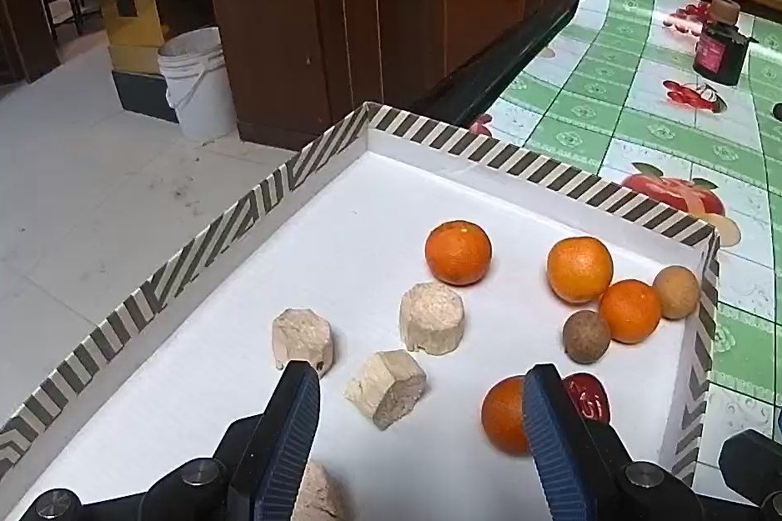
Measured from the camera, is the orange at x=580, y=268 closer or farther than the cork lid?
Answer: Closer
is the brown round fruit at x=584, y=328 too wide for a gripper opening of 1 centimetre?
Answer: Yes
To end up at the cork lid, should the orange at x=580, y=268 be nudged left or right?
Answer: Right
